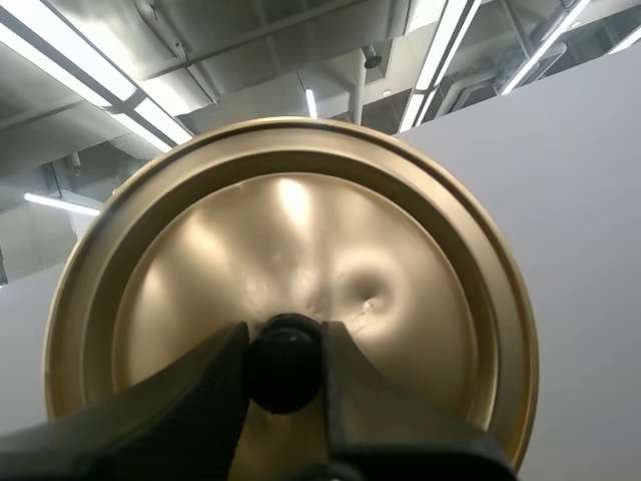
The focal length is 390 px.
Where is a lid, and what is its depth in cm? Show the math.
Location: (318, 219)
Edges: (73, 256), (528, 305)
Apparent size = sqrt((528 - 73)^2 + (305 - 256)^2) = 458 px
Real size: about 15.8 cm
Distance from the camera = focal length * real size / apparent size = 390 * 15.8 / 458 = 13.5 cm
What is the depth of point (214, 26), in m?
1.664
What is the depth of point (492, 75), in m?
3.164
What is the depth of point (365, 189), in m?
0.146
